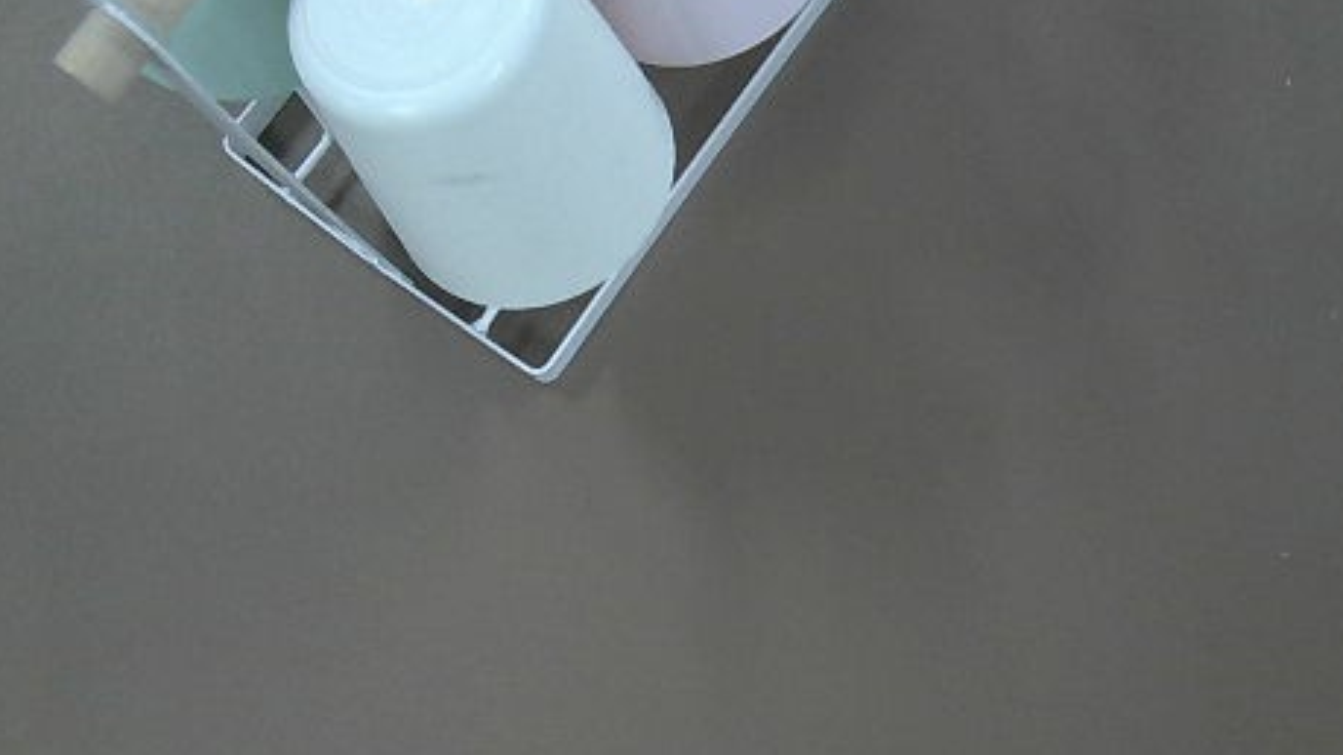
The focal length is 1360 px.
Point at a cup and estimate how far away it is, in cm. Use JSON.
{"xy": [466, 77], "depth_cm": 26.7}
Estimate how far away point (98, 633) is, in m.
0.42
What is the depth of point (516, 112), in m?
0.28
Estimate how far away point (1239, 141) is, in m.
0.41
